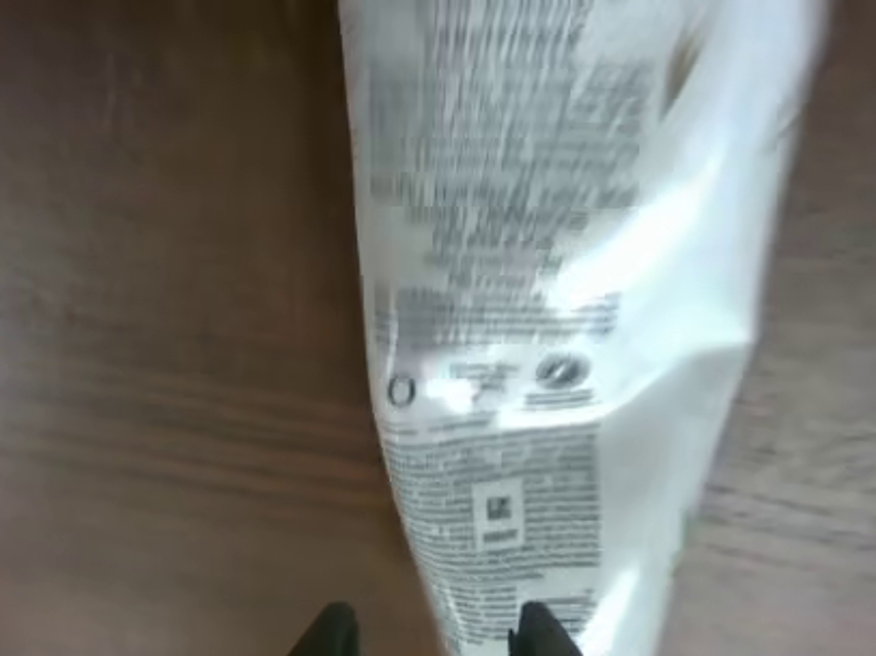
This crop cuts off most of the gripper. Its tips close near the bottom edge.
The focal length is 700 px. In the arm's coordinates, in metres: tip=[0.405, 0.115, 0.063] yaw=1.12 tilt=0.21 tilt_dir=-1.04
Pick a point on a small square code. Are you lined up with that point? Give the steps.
Small square code: pixel (502, 512)
Where the gripper would land: (451, 468)
Error right in the picture: about 0.010 m
Error up in the picture: about -0.010 m
Picture right, in the arm's axes = (cos(yaw), sin(yaw)) = (cos(1.12), sin(1.12)) = (0.436, 0.900)
Picture up, in the arm's axes = (-sin(yaw), cos(yaw)) = (-0.900, 0.436)
Move = error right * picture right + error up * picture up = 0.010 * (0.436, 0.900) + (-0.010) * (-0.900, 0.436) = (0.013, 0.005) m
Goal = tip + move = (0.405, 0.115) + (0.013, 0.005) = (0.418, 0.120) m
Length of the move = sqrt(0.013^2 + 0.005^2) = 0.014 m
Lined up (within 0.02 m)? 0.014 < 0.02, so yes
